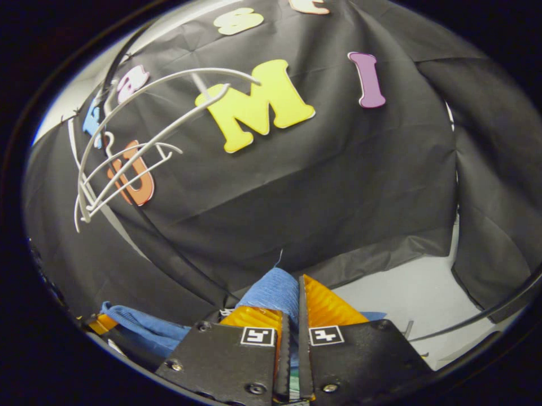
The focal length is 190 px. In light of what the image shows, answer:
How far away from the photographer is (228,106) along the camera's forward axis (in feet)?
1.72

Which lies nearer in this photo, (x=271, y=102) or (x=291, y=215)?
(x=271, y=102)

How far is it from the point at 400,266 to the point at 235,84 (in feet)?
4.75

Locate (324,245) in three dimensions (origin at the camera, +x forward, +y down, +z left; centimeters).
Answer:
(92.2, 26.2, -28.5)

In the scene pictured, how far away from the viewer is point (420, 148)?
1.814 ft

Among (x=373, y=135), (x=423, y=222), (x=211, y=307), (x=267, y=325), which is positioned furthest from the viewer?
(x=211, y=307)

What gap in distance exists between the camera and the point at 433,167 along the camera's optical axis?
22.68 inches

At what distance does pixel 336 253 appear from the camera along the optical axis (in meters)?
1.00

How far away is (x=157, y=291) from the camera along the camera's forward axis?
0.75 metres

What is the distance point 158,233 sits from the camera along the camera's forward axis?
0.63m

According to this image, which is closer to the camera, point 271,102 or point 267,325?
point 267,325

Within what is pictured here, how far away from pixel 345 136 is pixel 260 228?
1.856 feet

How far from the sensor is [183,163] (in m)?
0.64

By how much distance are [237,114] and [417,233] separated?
4.086 feet

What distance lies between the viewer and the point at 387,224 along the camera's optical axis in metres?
0.87

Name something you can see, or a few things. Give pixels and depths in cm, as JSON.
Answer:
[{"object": "pale floor", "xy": [415, 293], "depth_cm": 71.6}]

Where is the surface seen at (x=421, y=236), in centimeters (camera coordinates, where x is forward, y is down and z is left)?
(86.1, 24.7, -97.4)

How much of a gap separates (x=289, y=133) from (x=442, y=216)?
1.02 meters
